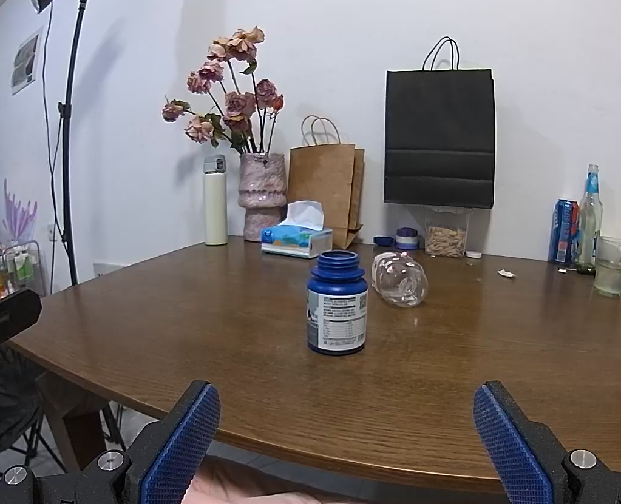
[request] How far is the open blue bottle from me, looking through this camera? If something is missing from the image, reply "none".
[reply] 14.1 inches
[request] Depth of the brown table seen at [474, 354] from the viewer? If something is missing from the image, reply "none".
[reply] 14.2 inches
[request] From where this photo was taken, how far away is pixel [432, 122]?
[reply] 30.5 inches
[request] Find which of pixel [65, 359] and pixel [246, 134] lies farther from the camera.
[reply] Pixel [246, 134]
